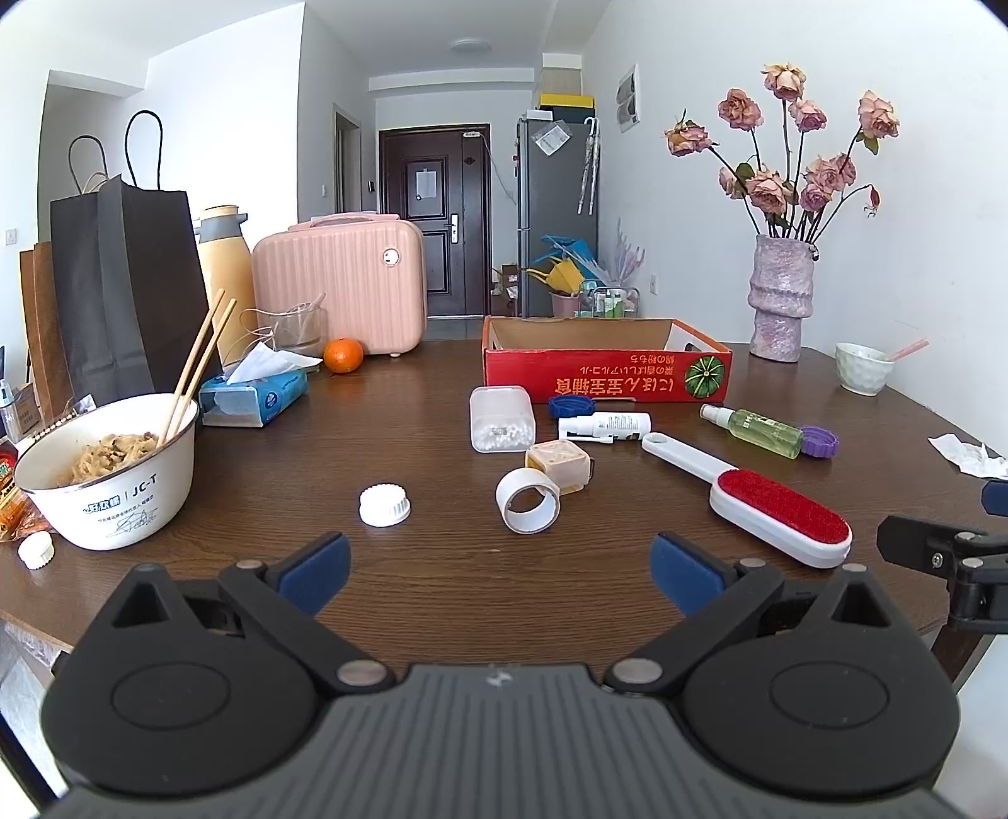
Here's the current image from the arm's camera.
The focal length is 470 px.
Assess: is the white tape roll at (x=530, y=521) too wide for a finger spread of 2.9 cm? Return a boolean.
True
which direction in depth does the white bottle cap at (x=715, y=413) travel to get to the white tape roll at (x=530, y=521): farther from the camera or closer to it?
Closer.
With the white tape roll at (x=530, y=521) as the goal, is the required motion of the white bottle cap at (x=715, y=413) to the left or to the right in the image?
Left.
